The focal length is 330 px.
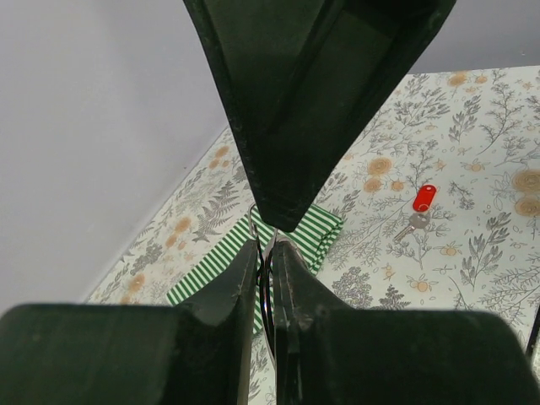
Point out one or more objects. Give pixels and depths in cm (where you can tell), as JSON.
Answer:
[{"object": "thin silver keyring", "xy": [267, 288]}, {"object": "red-tagged key", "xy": [422, 203], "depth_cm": 45.9}]

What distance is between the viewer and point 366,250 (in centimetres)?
46.0

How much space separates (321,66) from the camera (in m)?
0.089

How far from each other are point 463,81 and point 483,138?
153 mm

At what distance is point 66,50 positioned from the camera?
60.5cm

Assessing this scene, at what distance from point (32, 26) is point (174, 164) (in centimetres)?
37.0

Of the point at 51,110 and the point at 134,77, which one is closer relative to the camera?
the point at 51,110

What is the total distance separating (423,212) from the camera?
0.454m

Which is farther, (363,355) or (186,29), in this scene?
(186,29)

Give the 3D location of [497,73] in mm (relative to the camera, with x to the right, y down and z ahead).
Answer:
(379, -224, 545)

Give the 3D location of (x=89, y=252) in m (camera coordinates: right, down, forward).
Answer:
(-0.398, 0.100, 0.712)

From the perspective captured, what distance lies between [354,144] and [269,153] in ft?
1.752

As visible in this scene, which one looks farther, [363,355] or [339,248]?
[339,248]

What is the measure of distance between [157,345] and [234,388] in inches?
1.54

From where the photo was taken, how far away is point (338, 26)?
3.33 inches

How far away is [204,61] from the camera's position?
0.820m

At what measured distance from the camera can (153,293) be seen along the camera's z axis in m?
0.610

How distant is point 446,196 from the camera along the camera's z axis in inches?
17.80
